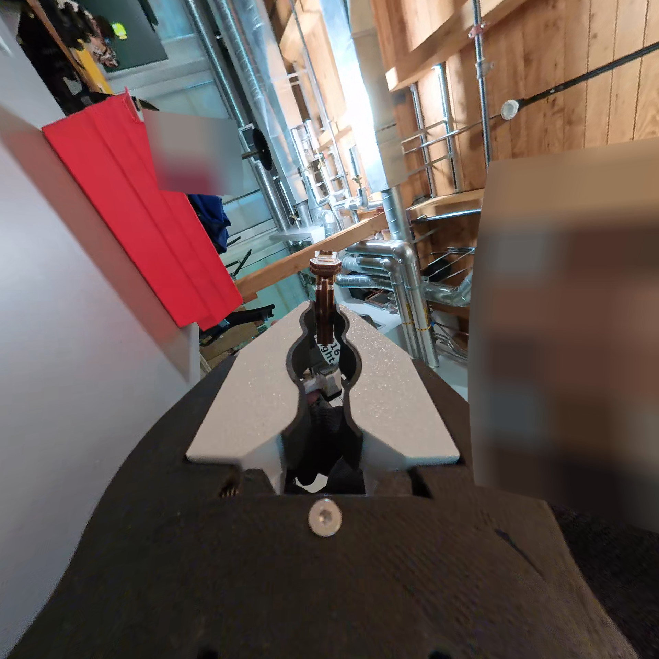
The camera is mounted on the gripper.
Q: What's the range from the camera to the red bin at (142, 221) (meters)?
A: ~0.357 m
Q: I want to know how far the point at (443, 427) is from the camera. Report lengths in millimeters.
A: ~71 mm
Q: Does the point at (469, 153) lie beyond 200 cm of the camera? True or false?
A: True
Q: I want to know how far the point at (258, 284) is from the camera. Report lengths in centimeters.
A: ~292.0 cm
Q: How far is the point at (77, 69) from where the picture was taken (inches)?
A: ~94.9 in
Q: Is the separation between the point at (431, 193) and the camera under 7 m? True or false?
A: True
